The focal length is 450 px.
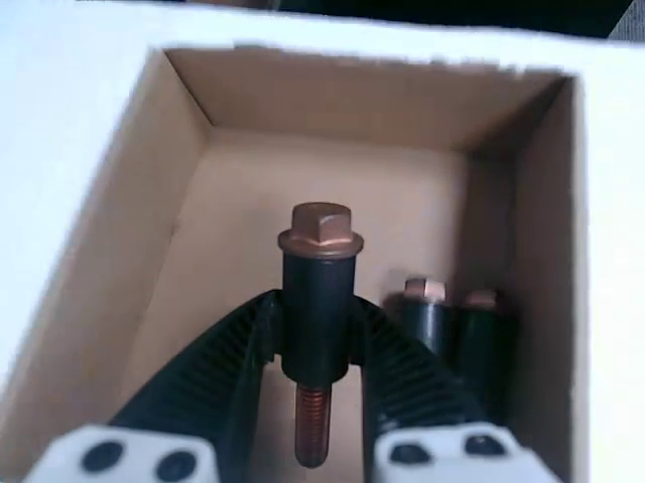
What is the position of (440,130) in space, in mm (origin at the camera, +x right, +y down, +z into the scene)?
(48, -49, 200)

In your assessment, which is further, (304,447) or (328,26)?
(328,26)

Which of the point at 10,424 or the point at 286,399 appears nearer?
the point at 10,424

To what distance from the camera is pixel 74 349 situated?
160 millimetres

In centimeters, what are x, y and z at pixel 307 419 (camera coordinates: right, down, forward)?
(-0.7, 5.2, 13.2)

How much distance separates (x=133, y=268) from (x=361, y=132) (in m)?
0.117

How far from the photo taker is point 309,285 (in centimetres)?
11.8

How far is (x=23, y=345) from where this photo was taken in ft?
0.462

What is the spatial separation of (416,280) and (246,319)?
0.237ft

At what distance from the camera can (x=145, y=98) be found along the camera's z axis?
180 mm

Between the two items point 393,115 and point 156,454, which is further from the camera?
point 393,115

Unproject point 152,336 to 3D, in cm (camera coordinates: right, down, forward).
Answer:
(-7.5, 4.0, 19.1)

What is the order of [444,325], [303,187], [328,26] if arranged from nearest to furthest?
[444,325] < [328,26] < [303,187]

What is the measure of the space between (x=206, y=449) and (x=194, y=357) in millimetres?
31

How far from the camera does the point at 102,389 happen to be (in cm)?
17.6

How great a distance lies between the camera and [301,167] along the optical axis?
0.707ft

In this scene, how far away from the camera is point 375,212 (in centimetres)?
20.1

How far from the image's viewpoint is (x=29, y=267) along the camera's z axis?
0.492 ft

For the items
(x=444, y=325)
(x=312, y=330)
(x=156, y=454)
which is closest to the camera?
(x=156, y=454)

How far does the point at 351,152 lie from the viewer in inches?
8.47

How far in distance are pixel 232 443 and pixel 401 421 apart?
31 millimetres

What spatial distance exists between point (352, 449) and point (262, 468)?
0.033 metres

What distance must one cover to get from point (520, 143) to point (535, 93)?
0.029 m
